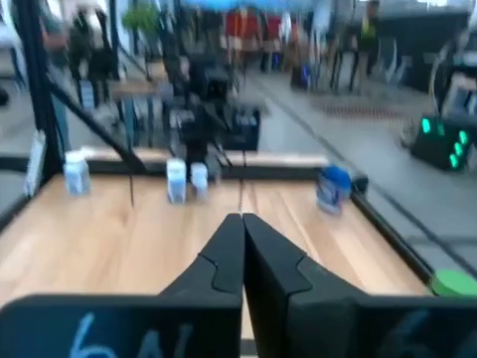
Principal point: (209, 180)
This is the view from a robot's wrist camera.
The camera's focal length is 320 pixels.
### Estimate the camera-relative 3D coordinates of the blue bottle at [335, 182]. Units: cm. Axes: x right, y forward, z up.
(26.5, 67.8, -0.9)

